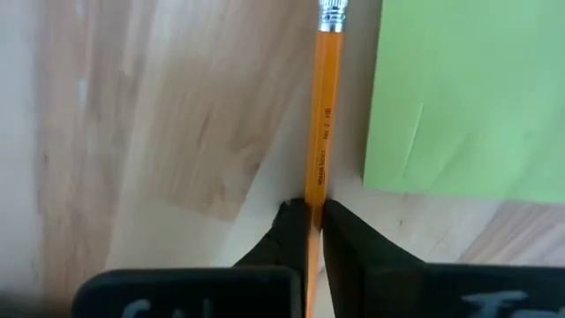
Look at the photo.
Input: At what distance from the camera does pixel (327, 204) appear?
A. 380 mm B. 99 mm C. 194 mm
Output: B. 99 mm
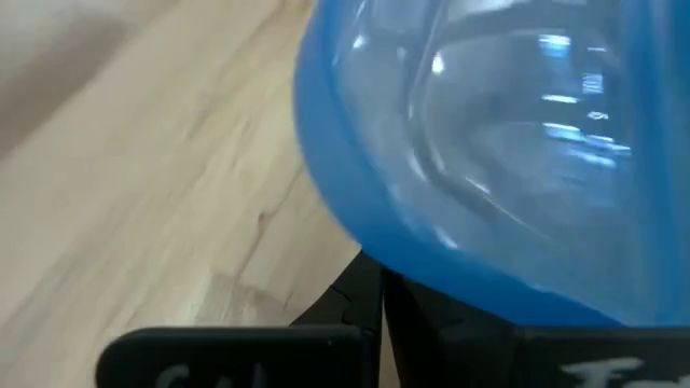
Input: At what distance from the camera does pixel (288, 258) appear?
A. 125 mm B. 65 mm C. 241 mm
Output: A. 125 mm
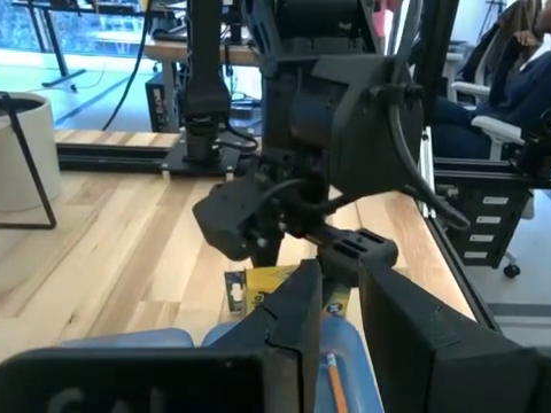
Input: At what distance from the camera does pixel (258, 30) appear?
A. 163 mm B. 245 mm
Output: B. 245 mm
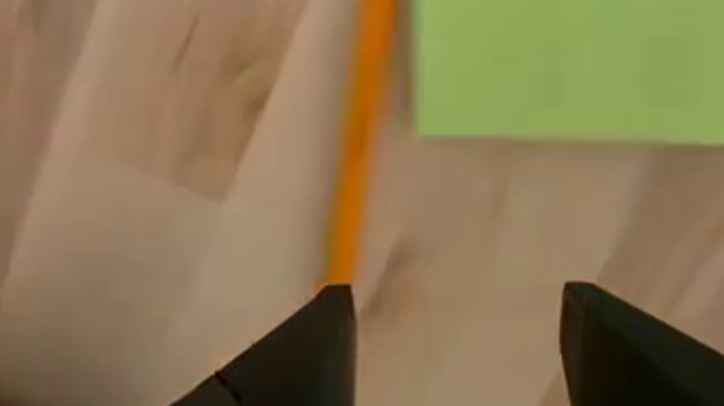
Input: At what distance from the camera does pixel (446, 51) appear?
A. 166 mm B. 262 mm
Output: A. 166 mm
